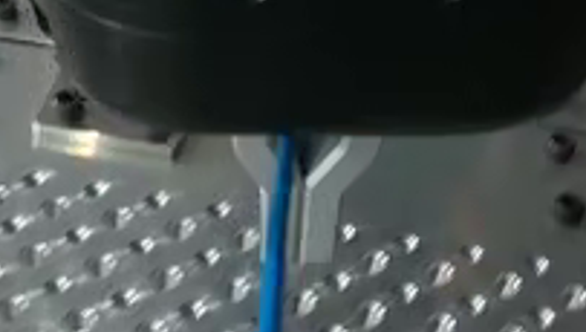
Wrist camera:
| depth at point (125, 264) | 0.256 meters. |
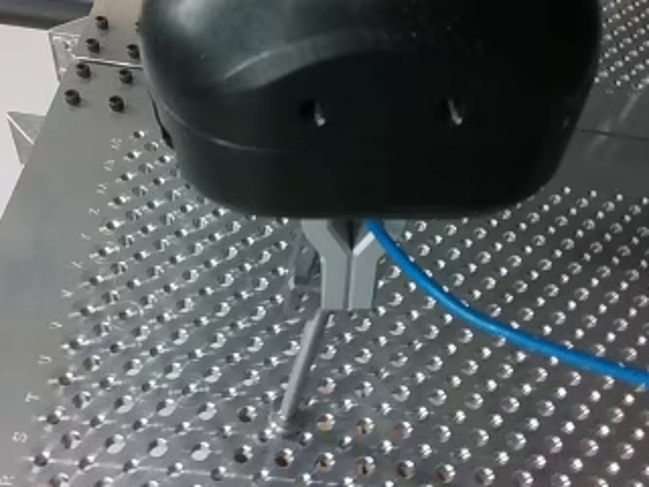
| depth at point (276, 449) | 0.298 meters. |
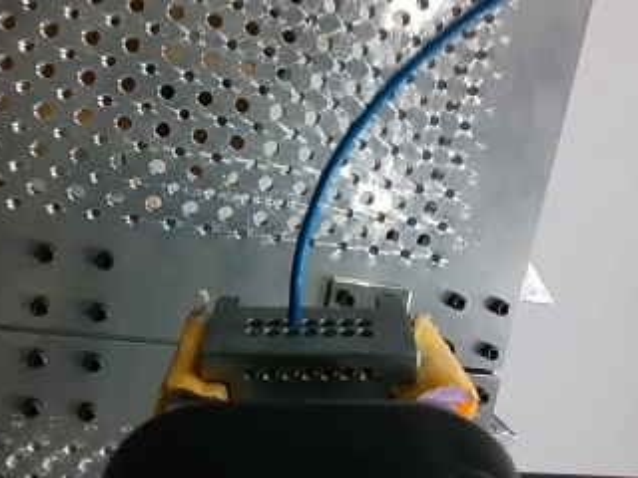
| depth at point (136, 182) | 0.325 meters. |
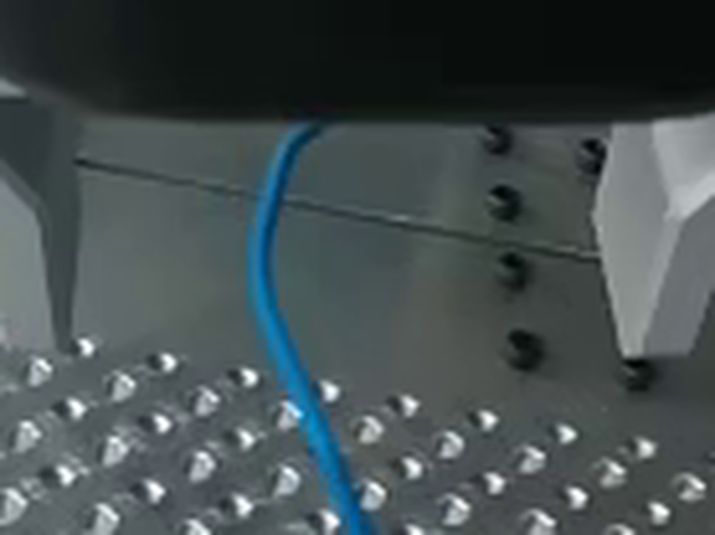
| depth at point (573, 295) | 0.431 meters. |
